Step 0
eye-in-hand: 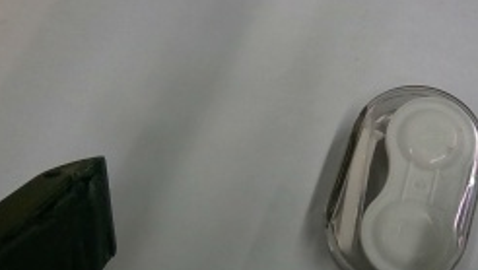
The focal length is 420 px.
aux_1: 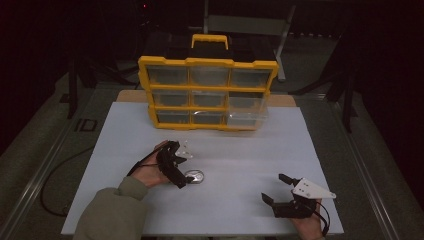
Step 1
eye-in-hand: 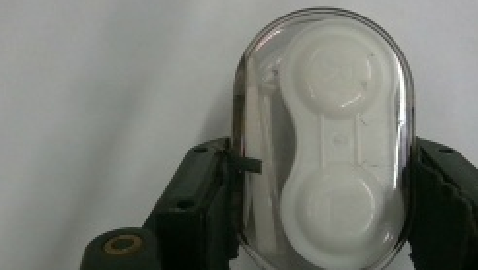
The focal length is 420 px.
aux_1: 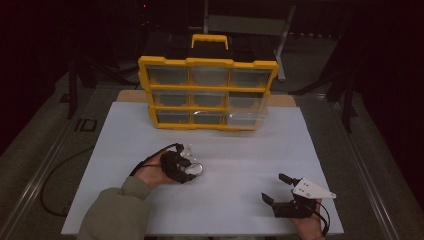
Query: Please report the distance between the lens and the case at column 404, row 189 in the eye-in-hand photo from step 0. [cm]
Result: 11.9
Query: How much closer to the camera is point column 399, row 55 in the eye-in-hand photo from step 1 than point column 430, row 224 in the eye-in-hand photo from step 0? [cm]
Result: 3.4
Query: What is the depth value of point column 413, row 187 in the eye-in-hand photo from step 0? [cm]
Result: 11.9
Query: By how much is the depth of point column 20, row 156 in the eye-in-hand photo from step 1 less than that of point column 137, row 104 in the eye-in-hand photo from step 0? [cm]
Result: 2.5
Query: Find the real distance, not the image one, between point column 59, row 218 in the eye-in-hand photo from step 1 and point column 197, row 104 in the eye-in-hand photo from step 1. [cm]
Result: 5.5
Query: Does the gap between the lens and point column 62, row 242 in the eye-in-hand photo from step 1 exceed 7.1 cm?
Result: Yep
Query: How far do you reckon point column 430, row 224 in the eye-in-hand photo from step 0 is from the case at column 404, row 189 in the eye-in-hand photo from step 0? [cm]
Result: 1.2
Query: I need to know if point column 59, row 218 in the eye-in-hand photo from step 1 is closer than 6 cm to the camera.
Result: Nope
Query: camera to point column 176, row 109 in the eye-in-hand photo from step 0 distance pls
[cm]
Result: 16.2
